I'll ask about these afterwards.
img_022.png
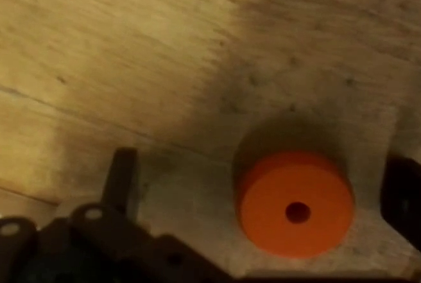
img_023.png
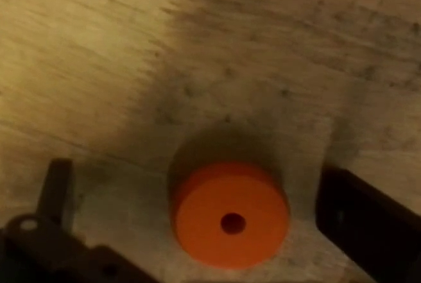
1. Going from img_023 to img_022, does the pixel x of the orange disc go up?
yes
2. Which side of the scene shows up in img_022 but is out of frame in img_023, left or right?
left
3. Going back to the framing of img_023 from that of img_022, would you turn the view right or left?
right
